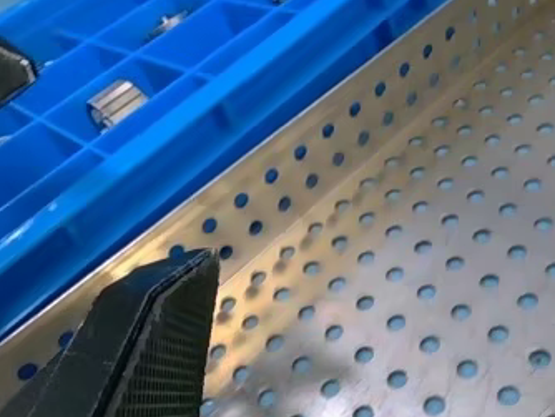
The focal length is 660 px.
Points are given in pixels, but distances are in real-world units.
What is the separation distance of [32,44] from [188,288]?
359mm

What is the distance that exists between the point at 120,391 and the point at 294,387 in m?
0.143

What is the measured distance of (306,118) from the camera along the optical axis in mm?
241

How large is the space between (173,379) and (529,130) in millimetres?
208

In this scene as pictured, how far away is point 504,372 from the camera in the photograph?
0.590ft

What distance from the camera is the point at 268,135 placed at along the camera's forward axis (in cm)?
25.6

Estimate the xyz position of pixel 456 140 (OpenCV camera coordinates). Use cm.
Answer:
(7.3, -2.8, 26.0)

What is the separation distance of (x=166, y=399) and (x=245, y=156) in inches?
6.25

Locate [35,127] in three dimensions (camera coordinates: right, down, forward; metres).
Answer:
(-0.112, -0.038, 0.317)

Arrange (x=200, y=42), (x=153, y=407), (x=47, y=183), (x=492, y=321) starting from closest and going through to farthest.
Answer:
(x=153, y=407)
(x=492, y=321)
(x=47, y=183)
(x=200, y=42)

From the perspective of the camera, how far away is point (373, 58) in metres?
0.253

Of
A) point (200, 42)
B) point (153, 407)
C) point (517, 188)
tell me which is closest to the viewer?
point (153, 407)

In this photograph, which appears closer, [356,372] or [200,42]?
[356,372]

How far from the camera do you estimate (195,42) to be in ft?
1.152

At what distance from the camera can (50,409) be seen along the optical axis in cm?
6.3

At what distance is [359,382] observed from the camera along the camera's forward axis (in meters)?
0.195

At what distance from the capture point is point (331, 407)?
193 mm

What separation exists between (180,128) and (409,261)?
9.1cm

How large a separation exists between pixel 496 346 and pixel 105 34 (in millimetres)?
281

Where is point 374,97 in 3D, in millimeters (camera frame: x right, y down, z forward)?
(39, -44, 258)

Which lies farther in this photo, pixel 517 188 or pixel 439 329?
pixel 517 188

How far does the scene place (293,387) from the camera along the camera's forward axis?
20.3 cm

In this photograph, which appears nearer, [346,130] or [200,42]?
[346,130]
